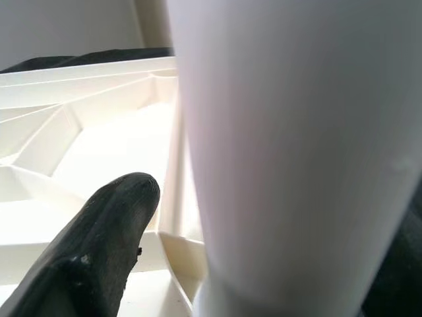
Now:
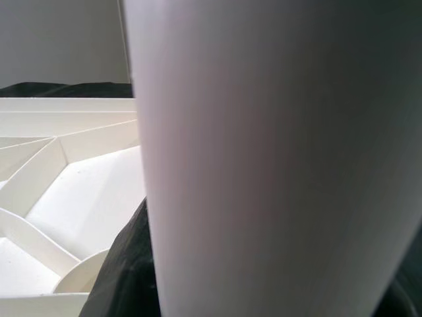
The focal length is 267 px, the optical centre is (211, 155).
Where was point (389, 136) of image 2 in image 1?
out of view
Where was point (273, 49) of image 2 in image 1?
out of view
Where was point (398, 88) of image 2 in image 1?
out of view
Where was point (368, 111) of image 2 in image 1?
out of view
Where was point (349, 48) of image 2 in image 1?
out of view
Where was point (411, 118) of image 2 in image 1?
out of view
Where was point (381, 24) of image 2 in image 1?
out of view
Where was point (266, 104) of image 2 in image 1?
out of view
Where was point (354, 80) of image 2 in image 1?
out of view
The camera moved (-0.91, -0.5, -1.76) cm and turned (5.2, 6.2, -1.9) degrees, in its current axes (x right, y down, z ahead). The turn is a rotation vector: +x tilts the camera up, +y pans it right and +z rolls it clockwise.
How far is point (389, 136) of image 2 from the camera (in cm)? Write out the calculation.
Same point in image 1: out of view, so can't triangulate
Estimated depth ≈ 4.8 cm
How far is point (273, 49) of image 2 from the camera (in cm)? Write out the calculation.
Same point in image 1: out of view, so can't triangulate
Estimated depth ≈ 4.2 cm
